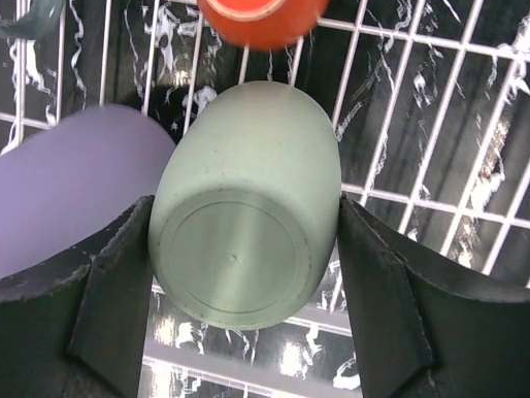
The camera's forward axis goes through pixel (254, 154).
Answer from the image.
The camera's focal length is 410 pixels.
The camera defines the axes x right, y up, z backward. What's the position of the green cup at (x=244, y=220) relative to it in cm?
-0.3, -1.8, -11.0

